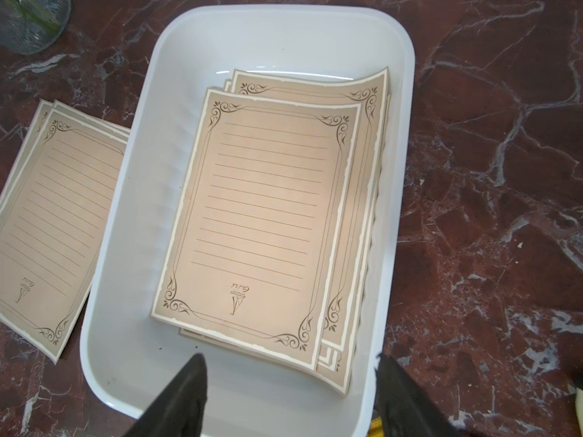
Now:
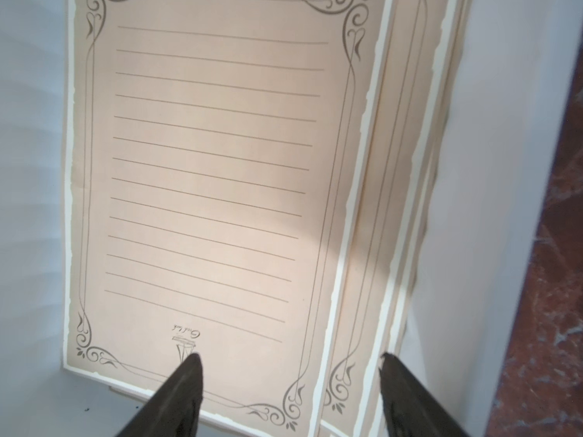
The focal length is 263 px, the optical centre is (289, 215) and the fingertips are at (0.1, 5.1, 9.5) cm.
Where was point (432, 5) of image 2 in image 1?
[373, 125]
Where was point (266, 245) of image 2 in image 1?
[294, 233]
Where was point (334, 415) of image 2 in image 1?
[330, 334]
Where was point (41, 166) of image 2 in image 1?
[170, 186]
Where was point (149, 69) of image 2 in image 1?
[237, 143]
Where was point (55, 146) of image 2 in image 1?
[180, 177]
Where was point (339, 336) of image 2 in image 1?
[333, 282]
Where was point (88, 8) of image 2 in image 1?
[212, 114]
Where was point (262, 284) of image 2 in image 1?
[290, 256]
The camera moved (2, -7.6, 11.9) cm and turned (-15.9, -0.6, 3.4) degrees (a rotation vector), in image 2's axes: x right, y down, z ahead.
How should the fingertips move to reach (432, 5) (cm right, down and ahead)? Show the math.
In image 1: (373, 125)
Lens distortion: small
With the camera's turn undone = (373, 125) rotated by (15.9, 0.6, -3.4) degrees = (381, 26)
Parallax in x = 381 - 432 = -51 px
Pixels from centre = 381 - 289 = 92 px
Depth = (focal length * move right - pixels from centre * move ahead) / parallax = (263 * 2 - 92 * 11.9) / (-51) = (526 - 1094.8) / (-51) = -568.8 / (-51) = 11.2 cm
Right of the camera: about 6.1 cm
Down from the camera: about -8.4 cm
Offset = (right, down, depth) - fingertips = (6.1, -8.4, 11.2) - (0.1, 5.1, 9.5) = (6.0, -13.5, 1.7) cm
Would closing now pinch that exact spot? no
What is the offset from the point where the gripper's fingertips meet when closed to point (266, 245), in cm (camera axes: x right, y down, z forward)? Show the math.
In image 1: (294, 233)
Lens distortion: small
With the camera's turn undone = (294, 233) rotated by (15.9, 0.6, -3.4) degrees = (296, 159)
Parallax in y = 159 - 245 = -86 px
Pixels from centre = 159 - 215 = -56 px
Depth = (focal length * move down - pixels from centre * move ahead) / parallax = (263 * (-7.6) - (-56) * 11.9) / (-86) = (-1998.8 - (-666.4)) / (-86) = -1332.4 / (-86) = 15.5 cm
Right of the camera = (x - centre x) * depth / focal length = (266 - 289) * 15.5 / 263 = -1.4 cm
Down from the camera = (y - centre y) * depth / focal length = (245 - 215) * 15.5 / 263 = 1.8 cm
Offset = (right, down, depth) - fingertips = (-1.4, 1.8, 15.5) - (0.1, 5.1, 9.5) = (-1.5, -3.3, 6.0) cm
Would closing now pinch that exact spot? no
